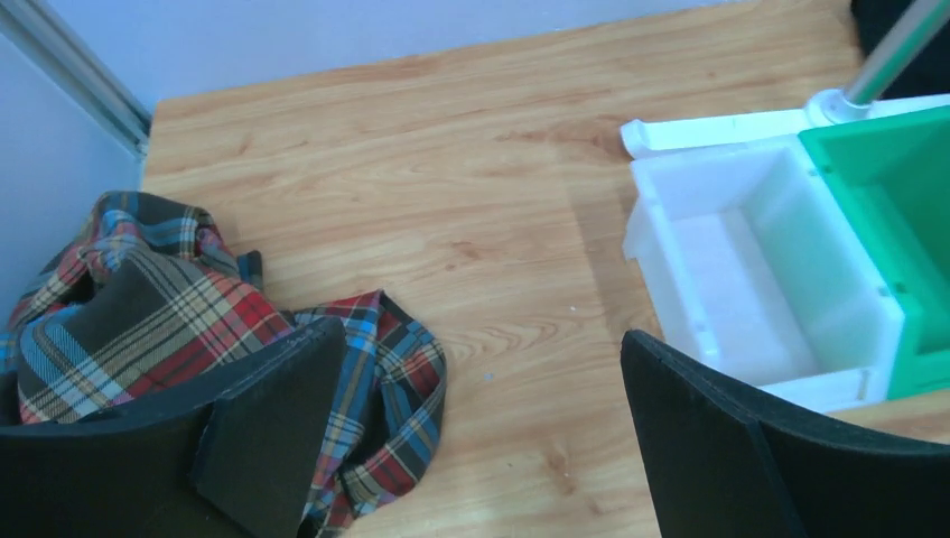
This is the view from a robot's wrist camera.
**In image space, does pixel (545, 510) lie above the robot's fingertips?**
no

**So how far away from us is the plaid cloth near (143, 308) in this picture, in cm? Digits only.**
26.1

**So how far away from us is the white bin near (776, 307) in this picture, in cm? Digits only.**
36.0

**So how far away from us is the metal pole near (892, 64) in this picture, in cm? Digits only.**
35.1

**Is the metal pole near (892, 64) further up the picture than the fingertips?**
yes

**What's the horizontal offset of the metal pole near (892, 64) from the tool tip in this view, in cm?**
right: 29.6

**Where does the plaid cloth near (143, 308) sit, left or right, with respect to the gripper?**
left

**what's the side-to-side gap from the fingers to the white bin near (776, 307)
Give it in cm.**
right: 21.8

